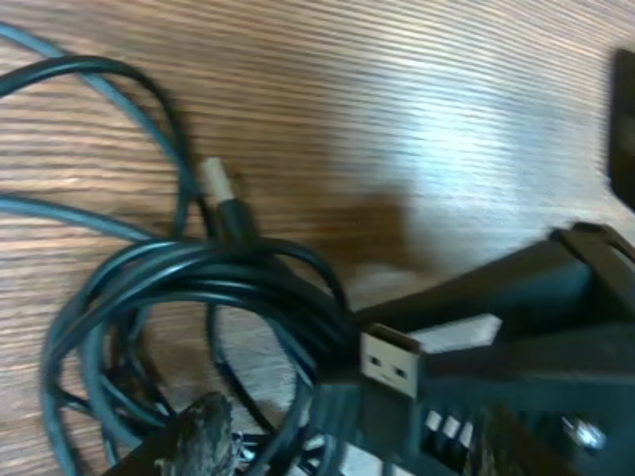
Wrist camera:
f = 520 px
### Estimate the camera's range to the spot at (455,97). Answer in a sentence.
The depth of the spot at (455,97) is 7.6 in.

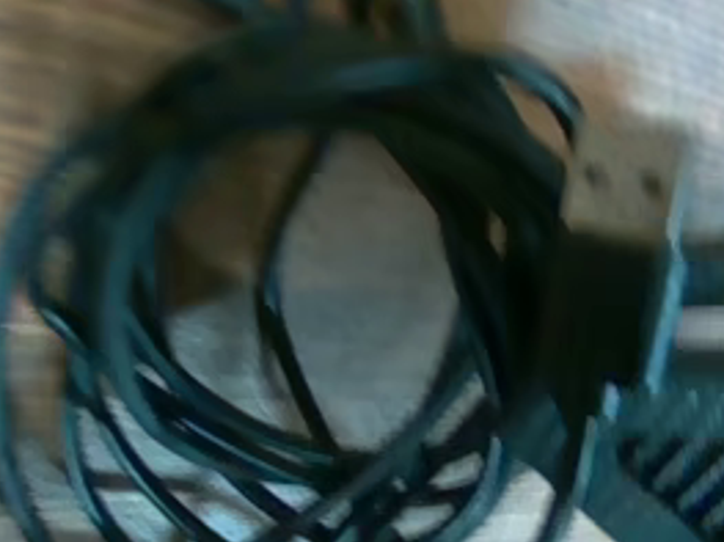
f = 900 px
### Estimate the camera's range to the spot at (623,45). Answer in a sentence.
The depth of the spot at (623,45) is 7.1 in.

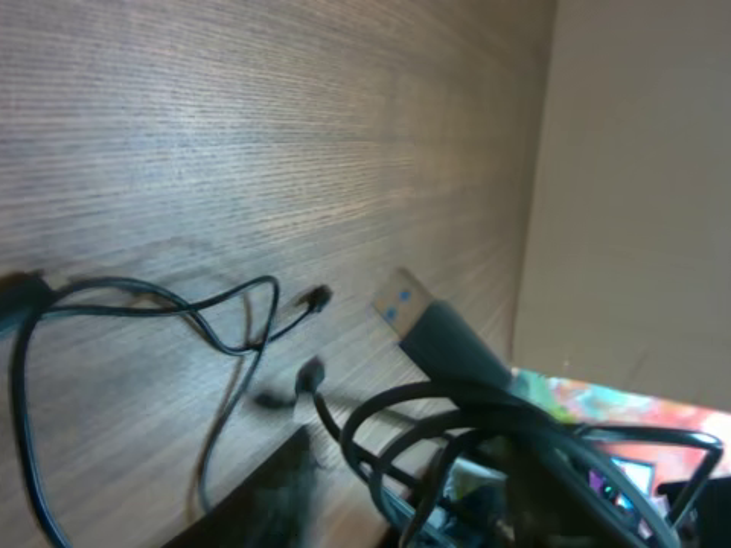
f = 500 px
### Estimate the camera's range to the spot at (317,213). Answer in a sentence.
The depth of the spot at (317,213) is 11.8 in.

